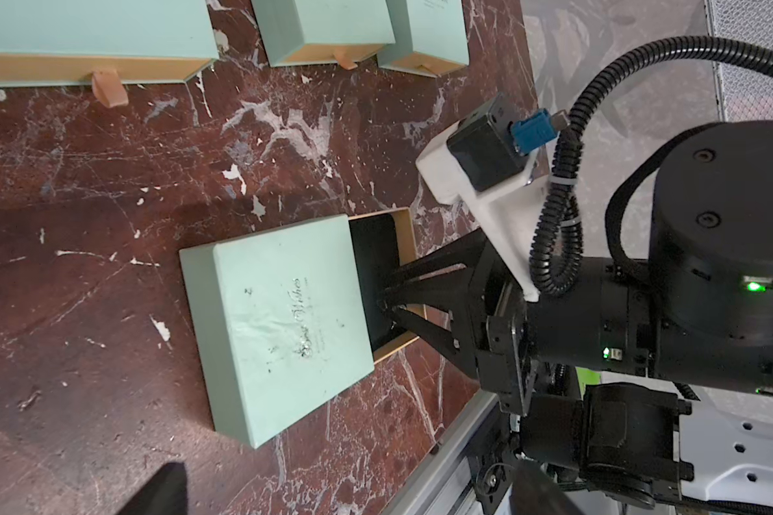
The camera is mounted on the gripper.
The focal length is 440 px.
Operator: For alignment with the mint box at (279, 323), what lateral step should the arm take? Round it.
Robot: 3 cm left, approximately.
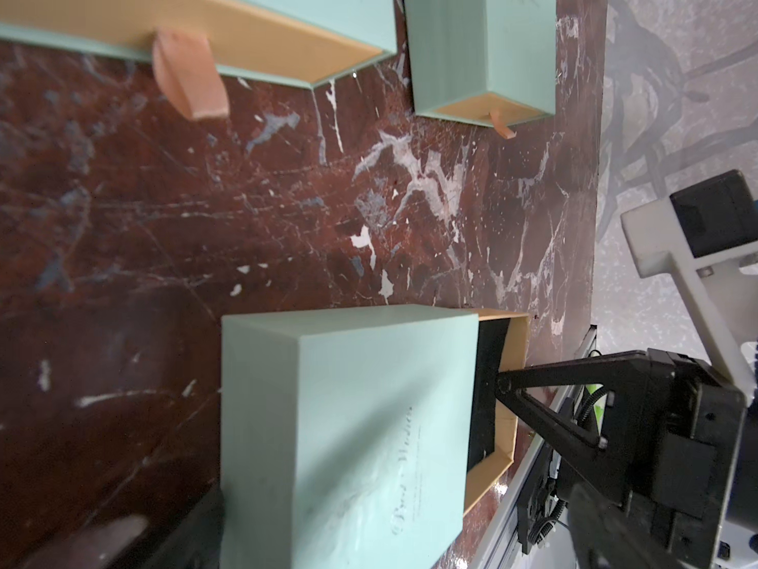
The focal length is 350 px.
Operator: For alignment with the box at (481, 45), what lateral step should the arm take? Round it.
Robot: 3 cm right, approximately.
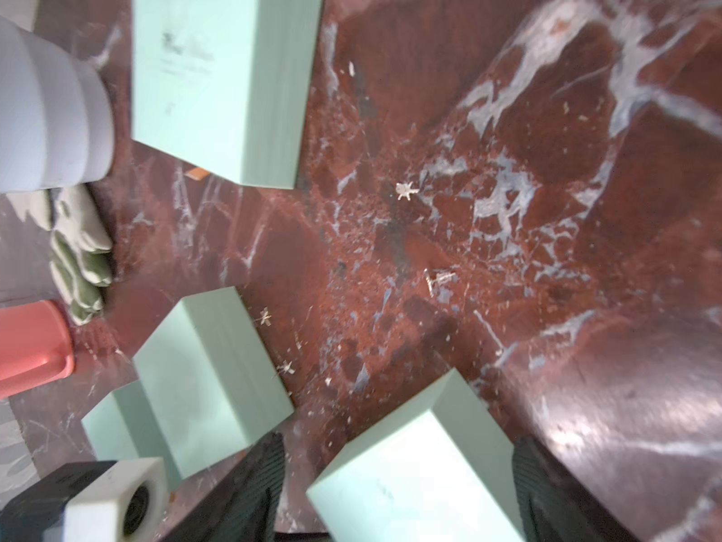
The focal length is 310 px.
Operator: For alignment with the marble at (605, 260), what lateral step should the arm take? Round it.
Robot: 8 cm right, approximately.
